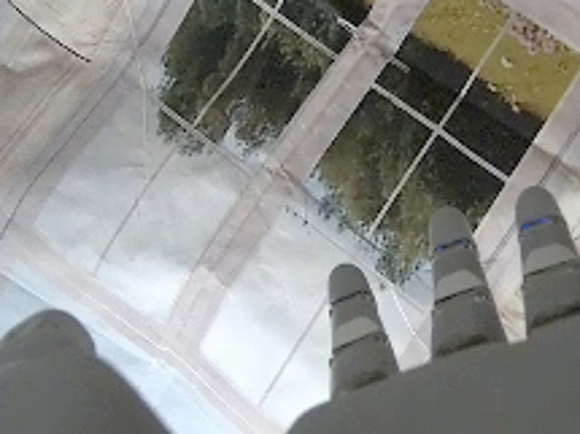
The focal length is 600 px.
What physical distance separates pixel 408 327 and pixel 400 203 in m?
0.099

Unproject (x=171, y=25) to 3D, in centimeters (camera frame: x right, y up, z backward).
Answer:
(-11.1, 17.3, -60.9)

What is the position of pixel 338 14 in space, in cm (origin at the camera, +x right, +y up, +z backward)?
(4.9, 17.5, -56.0)

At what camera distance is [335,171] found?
21.15 inches

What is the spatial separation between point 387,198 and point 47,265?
332mm

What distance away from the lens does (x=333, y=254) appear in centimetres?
52.7

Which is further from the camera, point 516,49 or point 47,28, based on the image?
point 47,28

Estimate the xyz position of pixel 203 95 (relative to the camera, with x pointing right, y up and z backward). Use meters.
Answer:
(-0.077, 0.107, -0.586)

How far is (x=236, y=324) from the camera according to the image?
0.556 metres

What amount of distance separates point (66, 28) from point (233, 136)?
0.217 metres

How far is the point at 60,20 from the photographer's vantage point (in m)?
0.646

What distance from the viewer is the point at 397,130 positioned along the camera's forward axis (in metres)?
0.529

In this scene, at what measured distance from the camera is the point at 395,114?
0.533 m

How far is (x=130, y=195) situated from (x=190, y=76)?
11.8 cm

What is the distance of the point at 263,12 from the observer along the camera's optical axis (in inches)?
22.86

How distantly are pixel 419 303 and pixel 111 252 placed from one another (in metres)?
0.288

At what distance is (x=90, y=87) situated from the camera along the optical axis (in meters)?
0.631

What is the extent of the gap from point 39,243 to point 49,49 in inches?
7.24

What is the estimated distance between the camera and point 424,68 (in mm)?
534
